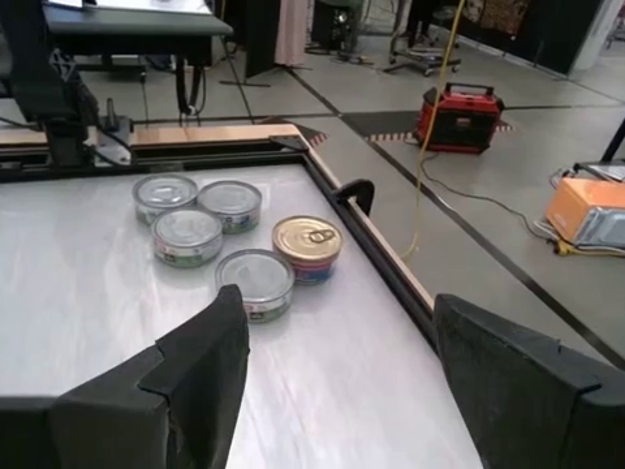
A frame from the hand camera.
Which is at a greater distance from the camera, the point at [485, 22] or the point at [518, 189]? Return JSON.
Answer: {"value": "point at [485, 22]"}
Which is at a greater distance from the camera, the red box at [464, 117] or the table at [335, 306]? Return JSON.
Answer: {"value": "red box"}
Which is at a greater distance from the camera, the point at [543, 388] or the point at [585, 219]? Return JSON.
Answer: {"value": "point at [585, 219]"}
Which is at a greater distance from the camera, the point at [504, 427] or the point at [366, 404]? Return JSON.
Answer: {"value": "point at [366, 404]"}
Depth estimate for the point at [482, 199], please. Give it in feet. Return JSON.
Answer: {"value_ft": 8.3}
